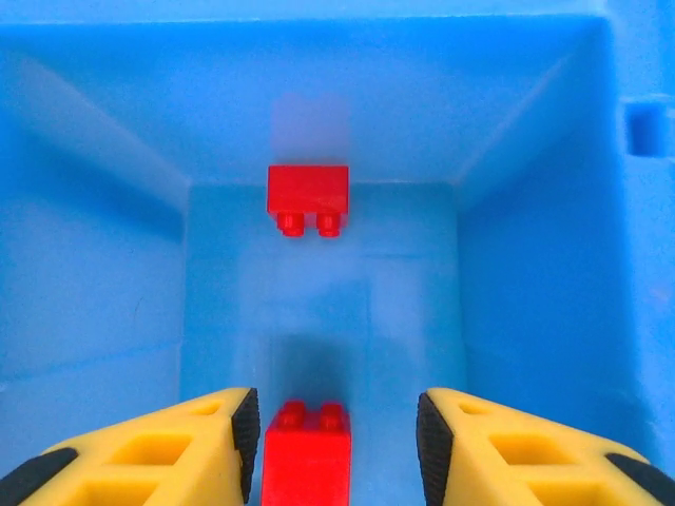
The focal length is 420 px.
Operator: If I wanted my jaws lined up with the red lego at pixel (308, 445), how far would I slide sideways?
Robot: Left: 10 mm
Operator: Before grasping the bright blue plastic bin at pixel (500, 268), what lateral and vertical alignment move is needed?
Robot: Right: 56 mm, then up: 5 mm
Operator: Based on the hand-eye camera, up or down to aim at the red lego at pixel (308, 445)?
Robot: Down
